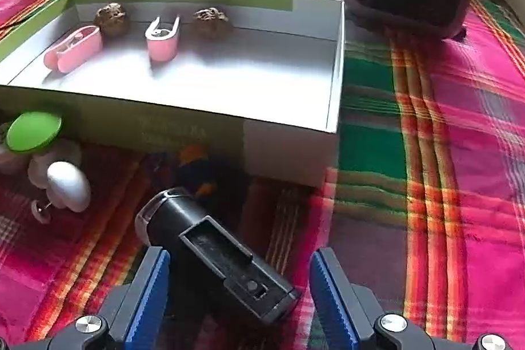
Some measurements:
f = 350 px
**Question:** the black flashlight-like tube @ x=244, y=288 how wide
[cm] Round it. Just the number.
**Answer:** 2

